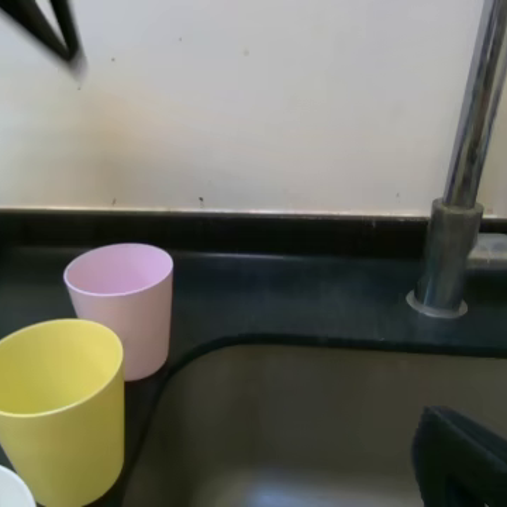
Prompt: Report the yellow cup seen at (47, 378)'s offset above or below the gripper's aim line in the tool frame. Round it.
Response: down 12cm

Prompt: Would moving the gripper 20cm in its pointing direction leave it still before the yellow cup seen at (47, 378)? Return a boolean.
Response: false

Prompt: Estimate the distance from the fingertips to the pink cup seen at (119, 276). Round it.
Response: 28cm

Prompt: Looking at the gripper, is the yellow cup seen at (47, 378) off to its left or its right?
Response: left

